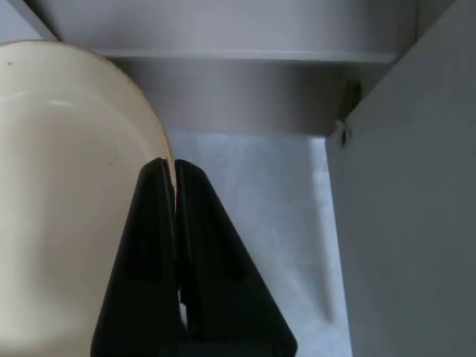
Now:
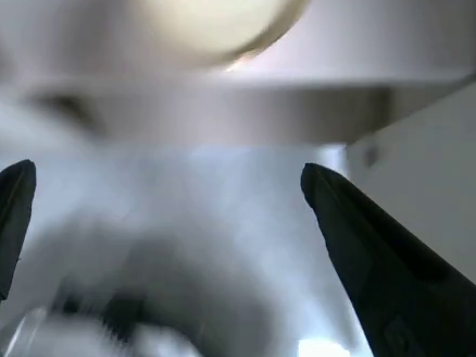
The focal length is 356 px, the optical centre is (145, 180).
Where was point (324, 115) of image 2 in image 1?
[311, 109]
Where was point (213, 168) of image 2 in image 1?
[216, 155]
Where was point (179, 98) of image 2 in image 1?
[189, 89]
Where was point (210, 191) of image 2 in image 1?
[211, 174]
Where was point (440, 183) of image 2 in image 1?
[382, 145]
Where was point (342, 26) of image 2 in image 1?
[306, 17]
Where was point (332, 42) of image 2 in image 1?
[297, 29]
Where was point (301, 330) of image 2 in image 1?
[284, 302]
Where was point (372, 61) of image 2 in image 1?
[326, 43]
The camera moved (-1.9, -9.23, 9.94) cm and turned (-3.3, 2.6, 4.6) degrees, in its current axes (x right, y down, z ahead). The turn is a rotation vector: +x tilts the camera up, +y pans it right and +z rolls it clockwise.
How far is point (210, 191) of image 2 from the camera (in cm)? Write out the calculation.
Same point in image 1: (211, 174)
Lens distortion: small
Without the rotation = (211, 174) rotated by (3.3, -2.6, -4.6) degrees = (193, 149)
Shift in y = 149 - 191 = -42 px
Pixels from centre = 149 - 180 = -31 px
Depth = (focal length * move down - pixels from centre * move ahead) / shift = (356 * (-9.23) - (-31) * 9.94) / (-42) = (-3285.88 - (-308.14)) / (-42) = -2977.74 / (-42) = 70.9 cm
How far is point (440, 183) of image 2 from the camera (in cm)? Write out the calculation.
Same point in image 1: (382, 145)
Lens distortion: small
Without the rotation = (382, 145) rotated by (3.3, -2.6, -4.6) degrees = (357, 108)
Shift in x = 357 - 440 = -83 px
Pixels from centre = 357 - 145 = 212 px
Depth = (focal length * move right - pixels from centre * move ahead) / shift = (356 * (-1.9) - 212 * 9.94) / (-83) = (-676.4 - 2107.28) / (-83) = -2783.68 / (-83) = 33.5 cm
